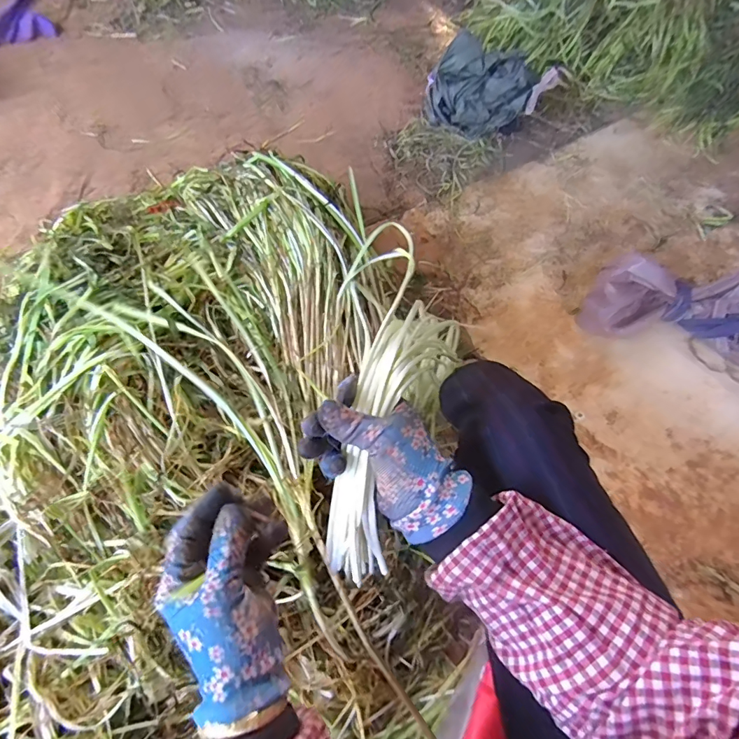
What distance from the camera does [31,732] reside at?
1.535 ft

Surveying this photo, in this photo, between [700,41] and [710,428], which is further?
[700,41]

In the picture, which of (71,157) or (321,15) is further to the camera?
(321,15)

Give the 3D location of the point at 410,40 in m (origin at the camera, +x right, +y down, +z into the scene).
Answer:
(0.112, -0.900, 1.198)

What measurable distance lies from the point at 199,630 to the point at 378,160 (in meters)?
0.990

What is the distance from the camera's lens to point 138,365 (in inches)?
21.26

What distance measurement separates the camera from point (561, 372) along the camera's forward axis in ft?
2.716

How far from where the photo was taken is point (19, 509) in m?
0.532

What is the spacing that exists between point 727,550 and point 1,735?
3.183 ft

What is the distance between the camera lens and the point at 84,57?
1.157 meters

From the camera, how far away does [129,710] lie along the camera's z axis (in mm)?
494

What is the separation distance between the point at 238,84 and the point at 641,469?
126.4cm

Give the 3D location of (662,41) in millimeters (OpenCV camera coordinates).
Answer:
(693, -775, 1037)

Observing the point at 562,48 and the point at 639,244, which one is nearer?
the point at 639,244

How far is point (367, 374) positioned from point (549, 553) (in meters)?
0.191

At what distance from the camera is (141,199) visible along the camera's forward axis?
824mm

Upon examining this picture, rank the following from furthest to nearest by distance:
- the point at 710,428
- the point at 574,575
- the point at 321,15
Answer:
the point at 321,15
the point at 710,428
the point at 574,575

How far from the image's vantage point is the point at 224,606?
0.893ft

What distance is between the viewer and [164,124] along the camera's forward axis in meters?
1.038

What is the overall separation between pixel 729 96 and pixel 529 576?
1295 mm

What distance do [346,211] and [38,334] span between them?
47.1 centimetres

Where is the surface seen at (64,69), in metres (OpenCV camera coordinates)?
(-0.788, -0.774, 1.132)

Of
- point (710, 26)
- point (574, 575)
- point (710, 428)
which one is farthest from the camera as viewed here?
point (710, 26)
